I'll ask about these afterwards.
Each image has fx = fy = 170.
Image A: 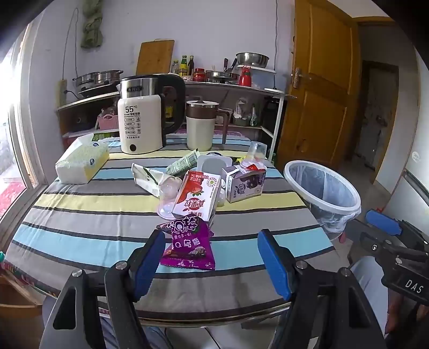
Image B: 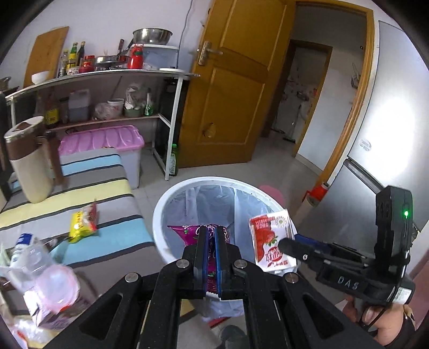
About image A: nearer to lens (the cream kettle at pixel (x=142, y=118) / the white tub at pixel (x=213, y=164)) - the white tub
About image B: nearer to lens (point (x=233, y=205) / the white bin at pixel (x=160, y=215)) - the white bin at pixel (x=160, y=215)
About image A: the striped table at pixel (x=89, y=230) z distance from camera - 19.3 cm
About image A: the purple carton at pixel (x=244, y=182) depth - 27.0 cm
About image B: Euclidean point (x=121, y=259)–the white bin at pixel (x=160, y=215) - 8.9 cm
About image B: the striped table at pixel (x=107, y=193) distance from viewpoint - 24.2 cm
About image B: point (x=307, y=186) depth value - 168.4 cm
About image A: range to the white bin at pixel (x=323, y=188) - 46.0 cm
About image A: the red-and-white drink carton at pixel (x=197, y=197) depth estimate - 21.8 cm
